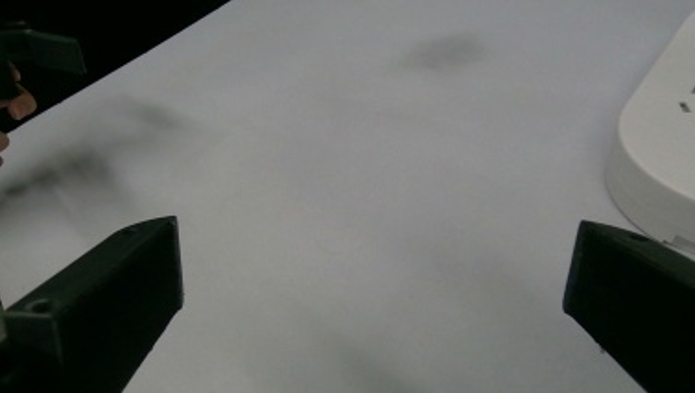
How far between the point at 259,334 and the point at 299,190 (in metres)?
0.10

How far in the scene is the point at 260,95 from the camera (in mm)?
362

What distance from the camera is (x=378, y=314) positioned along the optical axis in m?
0.18

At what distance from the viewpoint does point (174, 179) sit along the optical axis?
303 millimetres

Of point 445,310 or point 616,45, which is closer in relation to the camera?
point 445,310

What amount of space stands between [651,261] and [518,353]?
95mm

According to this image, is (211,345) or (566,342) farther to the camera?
(211,345)

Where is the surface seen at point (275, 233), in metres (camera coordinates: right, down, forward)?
(-0.042, 0.022, 0.234)

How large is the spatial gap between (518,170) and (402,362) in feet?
0.39

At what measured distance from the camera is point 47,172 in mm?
369

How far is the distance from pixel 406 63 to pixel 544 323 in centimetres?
23.3

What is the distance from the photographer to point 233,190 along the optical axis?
0.27m

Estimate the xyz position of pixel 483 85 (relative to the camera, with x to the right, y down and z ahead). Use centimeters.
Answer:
(9.3, -7.6, 27.8)

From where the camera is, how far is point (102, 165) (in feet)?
1.15

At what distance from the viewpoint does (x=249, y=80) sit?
0.39 meters

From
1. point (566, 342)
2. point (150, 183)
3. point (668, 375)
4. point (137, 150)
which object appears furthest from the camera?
point (137, 150)

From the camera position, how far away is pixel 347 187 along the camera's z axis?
245 millimetres

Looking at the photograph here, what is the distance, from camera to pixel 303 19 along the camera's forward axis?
464 mm

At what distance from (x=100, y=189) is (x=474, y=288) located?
0.30 meters

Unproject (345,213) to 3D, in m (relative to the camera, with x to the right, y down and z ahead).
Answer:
(-0.001, 0.009, 0.230)

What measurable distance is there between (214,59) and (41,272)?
0.29 meters

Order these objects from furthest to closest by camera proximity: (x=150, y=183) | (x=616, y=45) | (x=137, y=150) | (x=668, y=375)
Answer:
(x=137, y=150) → (x=150, y=183) → (x=616, y=45) → (x=668, y=375)

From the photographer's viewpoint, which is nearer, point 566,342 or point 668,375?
point 668,375
